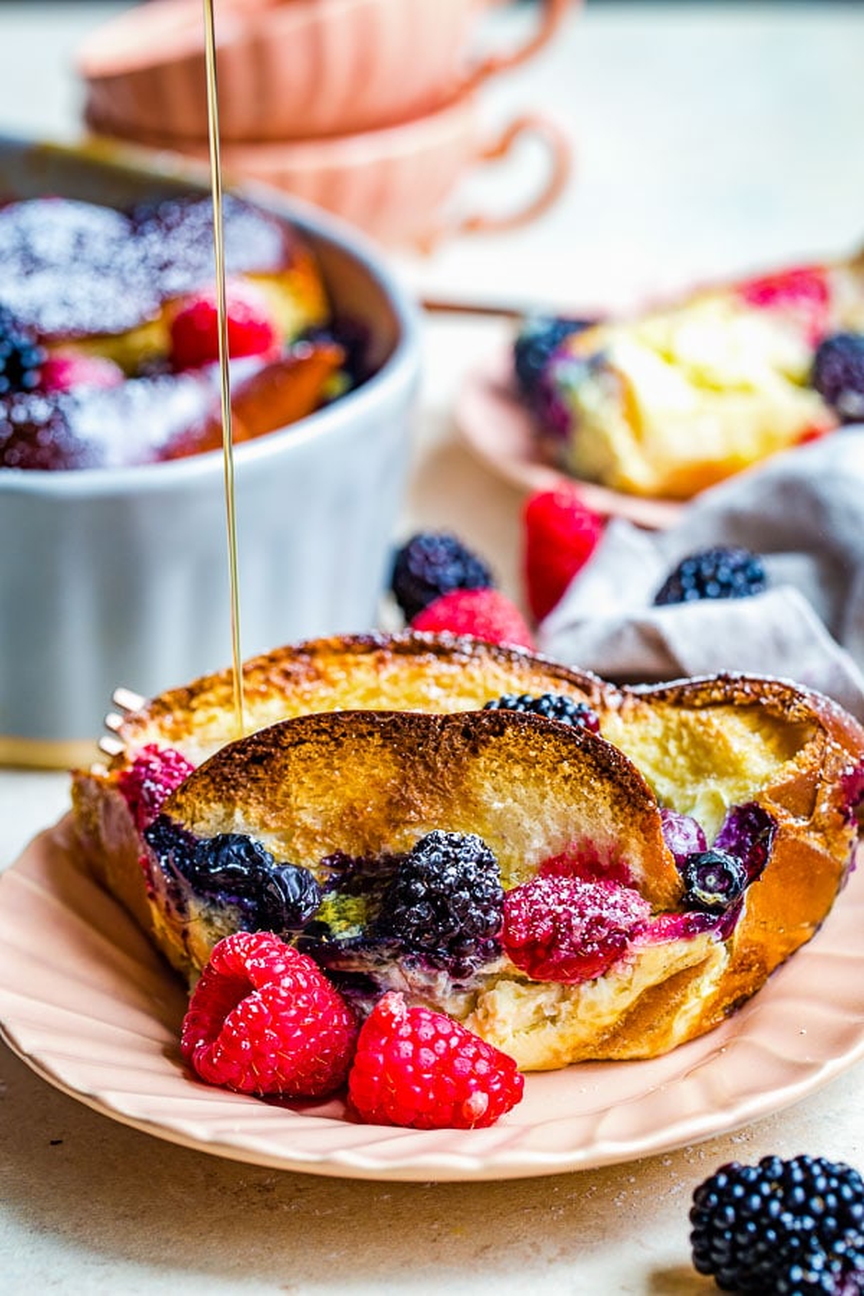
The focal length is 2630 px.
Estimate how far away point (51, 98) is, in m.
0.940
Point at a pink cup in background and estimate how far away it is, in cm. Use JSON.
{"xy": [395, 172], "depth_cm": 69.2}
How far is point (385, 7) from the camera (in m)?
0.665
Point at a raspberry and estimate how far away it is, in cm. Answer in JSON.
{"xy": [428, 1072], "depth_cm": 38.0}
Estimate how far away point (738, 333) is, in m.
0.592
